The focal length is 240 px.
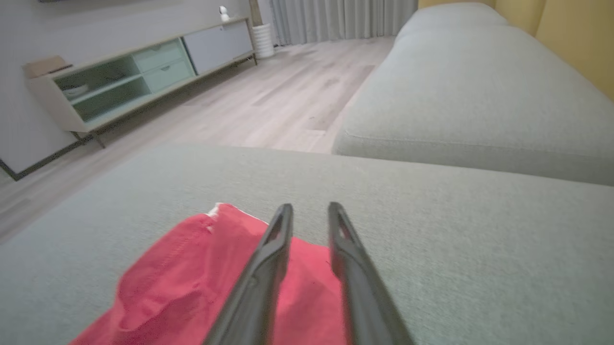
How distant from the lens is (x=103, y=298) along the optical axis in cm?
23.6

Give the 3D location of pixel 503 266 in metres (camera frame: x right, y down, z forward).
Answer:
(0.162, 0.062, 0.190)

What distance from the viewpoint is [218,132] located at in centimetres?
147.5

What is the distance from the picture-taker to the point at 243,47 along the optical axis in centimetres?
257.8

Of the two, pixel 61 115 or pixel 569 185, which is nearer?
pixel 569 185

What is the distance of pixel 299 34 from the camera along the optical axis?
348.0cm

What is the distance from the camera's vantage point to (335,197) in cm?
28.9

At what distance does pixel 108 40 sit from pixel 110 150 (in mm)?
922

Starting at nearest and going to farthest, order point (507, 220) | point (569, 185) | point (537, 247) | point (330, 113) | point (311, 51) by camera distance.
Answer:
point (537, 247) → point (507, 220) → point (569, 185) → point (330, 113) → point (311, 51)

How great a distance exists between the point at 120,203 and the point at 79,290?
152 millimetres

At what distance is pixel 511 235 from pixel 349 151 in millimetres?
336

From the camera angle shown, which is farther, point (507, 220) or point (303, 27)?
point (303, 27)

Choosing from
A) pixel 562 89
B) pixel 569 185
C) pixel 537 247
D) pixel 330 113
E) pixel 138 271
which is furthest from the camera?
pixel 330 113

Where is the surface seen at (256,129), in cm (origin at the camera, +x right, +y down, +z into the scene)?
(-30.4, -37.2, 141.5)

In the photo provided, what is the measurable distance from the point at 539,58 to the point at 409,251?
797 mm

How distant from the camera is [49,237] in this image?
340 mm

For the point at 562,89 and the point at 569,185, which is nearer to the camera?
the point at 569,185

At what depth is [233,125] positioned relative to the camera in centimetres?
152.1

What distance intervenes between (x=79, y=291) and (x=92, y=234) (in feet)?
0.319

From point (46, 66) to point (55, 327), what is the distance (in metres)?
2.015

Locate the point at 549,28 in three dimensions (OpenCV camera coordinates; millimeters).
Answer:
(959, -646, 863)

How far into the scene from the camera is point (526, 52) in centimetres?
65.5

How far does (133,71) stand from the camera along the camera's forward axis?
1723 millimetres
